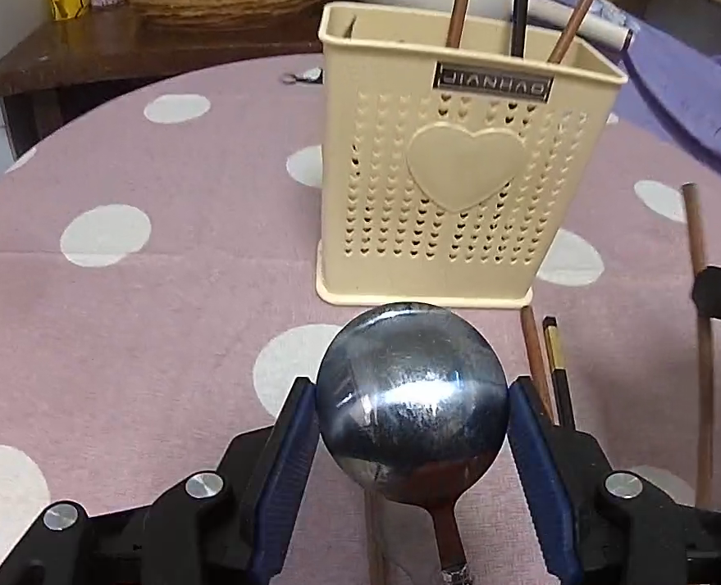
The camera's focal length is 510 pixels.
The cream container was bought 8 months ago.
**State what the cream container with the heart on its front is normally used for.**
It is normally used for holding utensils such as chopsticks.

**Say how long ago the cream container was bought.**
8 months ago

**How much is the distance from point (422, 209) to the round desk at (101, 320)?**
7.6 inches

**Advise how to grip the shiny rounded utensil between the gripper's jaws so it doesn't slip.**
Hold it firmly by the handle.

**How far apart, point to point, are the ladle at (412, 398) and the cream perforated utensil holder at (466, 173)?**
5.9 inches

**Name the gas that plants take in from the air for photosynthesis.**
Plants take in carbon dioxide for photosynthesis.

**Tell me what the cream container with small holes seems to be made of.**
It seems to be made of plastic.

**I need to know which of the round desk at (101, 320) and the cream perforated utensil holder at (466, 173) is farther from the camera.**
the round desk

